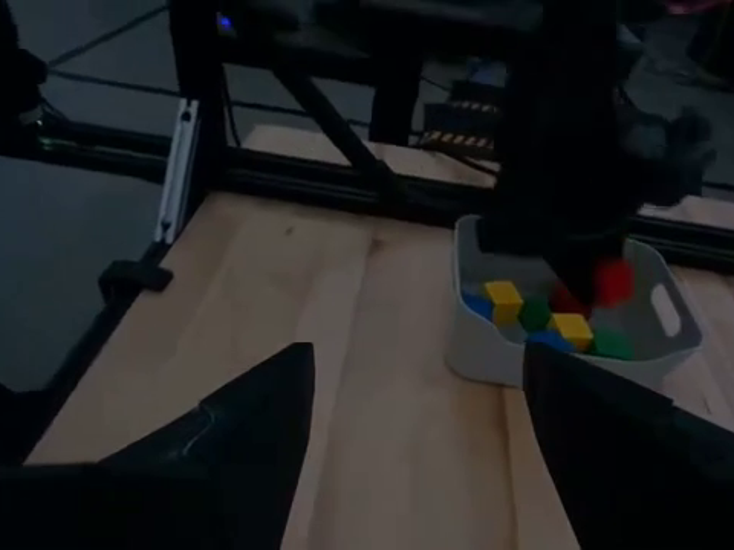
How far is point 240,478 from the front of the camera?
0.066 m

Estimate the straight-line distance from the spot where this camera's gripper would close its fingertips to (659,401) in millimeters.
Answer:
47

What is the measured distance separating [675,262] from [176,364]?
55.5 centimetres

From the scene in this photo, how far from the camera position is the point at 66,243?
1.748 meters

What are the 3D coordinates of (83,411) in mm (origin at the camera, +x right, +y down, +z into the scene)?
(-205, 99, 360)

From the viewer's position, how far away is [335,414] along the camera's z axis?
15.01 inches

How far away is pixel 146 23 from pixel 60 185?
2.031 m

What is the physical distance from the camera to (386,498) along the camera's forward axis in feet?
1.102

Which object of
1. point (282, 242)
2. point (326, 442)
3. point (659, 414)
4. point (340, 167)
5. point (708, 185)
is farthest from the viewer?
point (708, 185)

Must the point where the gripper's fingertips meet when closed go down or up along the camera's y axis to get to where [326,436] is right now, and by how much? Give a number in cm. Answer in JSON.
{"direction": "down", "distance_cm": 10.0}

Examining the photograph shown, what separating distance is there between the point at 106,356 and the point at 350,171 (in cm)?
33.9

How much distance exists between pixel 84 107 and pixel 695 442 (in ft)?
9.574

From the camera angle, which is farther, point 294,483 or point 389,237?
point 389,237

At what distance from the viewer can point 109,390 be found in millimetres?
375

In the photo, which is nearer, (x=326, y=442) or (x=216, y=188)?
(x=326, y=442)

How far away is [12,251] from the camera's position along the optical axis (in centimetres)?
169.4

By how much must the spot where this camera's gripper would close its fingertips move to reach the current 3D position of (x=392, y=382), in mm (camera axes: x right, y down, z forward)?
(8, 70, 301)

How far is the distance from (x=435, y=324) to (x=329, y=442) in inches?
6.16

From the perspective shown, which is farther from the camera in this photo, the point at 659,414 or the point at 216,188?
the point at 216,188

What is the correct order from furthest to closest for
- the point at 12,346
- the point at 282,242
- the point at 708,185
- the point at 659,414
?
the point at 708,185 → the point at 12,346 → the point at 282,242 → the point at 659,414

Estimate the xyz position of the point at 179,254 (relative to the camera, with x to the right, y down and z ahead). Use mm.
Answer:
(-187, -21, 500)

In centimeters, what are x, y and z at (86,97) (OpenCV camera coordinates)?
(-143.0, -90.8, 254.4)

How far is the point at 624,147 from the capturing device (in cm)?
32.3

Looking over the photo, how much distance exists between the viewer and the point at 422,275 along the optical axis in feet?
1.696

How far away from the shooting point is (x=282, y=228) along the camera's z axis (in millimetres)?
549

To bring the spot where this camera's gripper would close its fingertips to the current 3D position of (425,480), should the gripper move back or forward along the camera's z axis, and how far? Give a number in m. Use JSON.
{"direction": "forward", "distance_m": 0.240}

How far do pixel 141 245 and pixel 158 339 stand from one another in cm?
13.3
